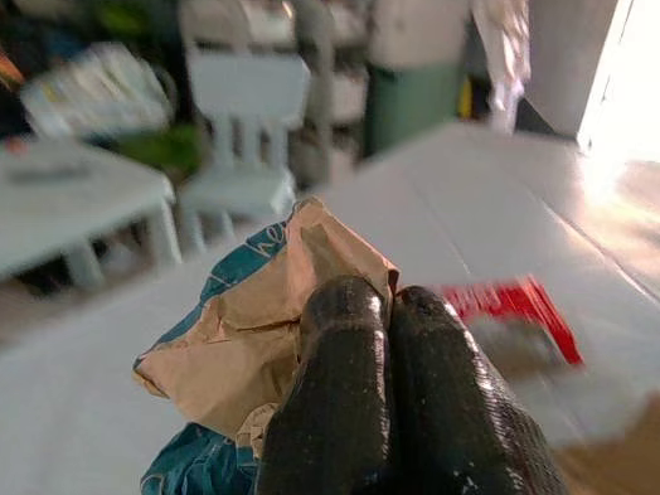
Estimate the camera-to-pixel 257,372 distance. 108 mm.
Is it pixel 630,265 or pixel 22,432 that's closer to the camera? Pixel 22,432.
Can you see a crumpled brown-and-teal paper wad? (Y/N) Y.
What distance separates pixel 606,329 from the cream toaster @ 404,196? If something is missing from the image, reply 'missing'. missing
